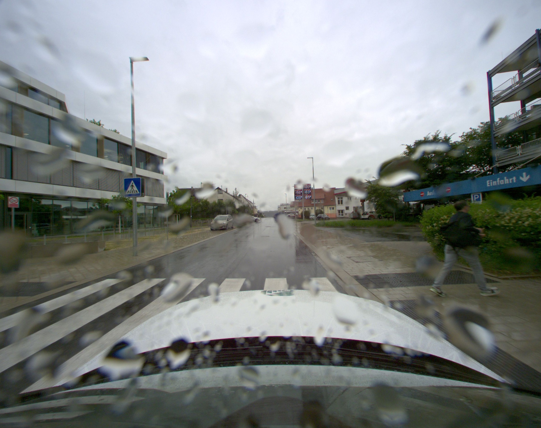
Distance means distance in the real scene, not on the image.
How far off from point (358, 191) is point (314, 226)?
14400 millimetres

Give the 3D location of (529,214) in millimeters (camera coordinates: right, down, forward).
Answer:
(5972, 39, 4737)

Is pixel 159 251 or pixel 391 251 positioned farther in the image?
pixel 159 251

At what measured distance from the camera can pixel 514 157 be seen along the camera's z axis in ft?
60.3

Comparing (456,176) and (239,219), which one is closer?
(456,176)

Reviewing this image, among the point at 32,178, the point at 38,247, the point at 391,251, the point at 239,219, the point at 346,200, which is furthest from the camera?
the point at 346,200

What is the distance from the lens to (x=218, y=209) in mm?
51266

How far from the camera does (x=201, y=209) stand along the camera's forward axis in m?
54.6

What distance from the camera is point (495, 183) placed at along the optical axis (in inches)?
515

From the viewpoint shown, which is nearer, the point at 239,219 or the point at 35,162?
the point at 35,162

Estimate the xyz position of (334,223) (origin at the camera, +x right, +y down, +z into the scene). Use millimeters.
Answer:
(6715, 1149, 22699)

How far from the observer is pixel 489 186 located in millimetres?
13422

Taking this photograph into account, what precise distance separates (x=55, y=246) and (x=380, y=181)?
2717cm

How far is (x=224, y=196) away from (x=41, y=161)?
39.2 metres

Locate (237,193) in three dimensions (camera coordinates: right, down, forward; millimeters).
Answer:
(-14100, -7210, 76940)

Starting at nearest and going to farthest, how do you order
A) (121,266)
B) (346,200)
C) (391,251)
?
1. (121,266)
2. (391,251)
3. (346,200)

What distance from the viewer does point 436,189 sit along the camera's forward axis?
17787 mm

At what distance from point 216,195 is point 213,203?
5505mm

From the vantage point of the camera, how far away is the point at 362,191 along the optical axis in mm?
34540

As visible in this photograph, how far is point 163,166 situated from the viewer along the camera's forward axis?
8.44m

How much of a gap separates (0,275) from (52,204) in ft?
79.8

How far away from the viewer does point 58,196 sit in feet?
75.1

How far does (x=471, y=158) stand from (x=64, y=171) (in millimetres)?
46013
